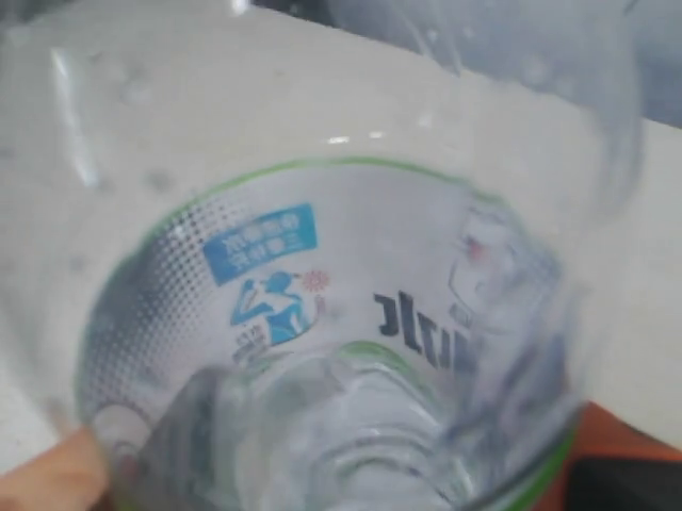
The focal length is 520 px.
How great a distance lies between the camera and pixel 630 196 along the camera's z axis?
14.55 inches

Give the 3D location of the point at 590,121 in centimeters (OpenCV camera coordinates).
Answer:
(20.1, -9.1, 42.4)

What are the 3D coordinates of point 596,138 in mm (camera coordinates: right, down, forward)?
(200, -75, 412)

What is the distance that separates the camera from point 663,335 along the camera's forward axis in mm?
302

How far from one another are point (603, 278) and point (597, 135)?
13.8 cm

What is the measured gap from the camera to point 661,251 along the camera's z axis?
1.103 feet

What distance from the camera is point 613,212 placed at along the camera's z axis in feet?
1.194

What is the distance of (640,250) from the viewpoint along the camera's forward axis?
339 mm

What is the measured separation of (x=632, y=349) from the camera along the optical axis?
0.299 metres

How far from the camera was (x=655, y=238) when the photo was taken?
1.126 ft

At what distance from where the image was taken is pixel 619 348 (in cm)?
30.0

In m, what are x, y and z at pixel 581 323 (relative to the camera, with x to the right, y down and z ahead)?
(0.143, 0.052, 0.314)

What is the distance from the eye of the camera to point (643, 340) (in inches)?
11.89
